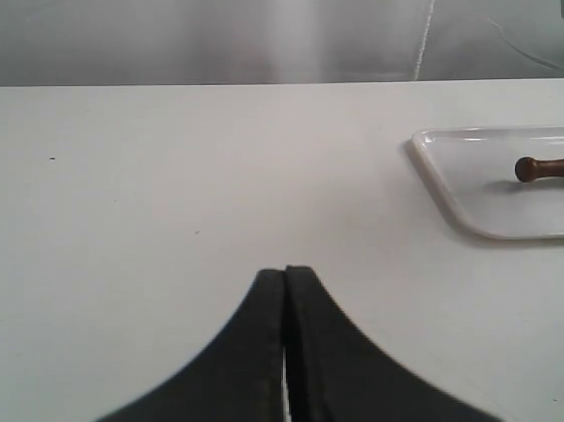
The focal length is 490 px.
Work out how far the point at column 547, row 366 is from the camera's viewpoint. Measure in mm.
323 mm
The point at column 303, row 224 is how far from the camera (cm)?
42.4 cm
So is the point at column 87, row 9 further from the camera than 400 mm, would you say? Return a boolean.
true
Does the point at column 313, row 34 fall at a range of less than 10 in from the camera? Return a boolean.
false
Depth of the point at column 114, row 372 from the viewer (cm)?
32.0 cm
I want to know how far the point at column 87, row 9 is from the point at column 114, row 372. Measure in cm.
47.1 cm
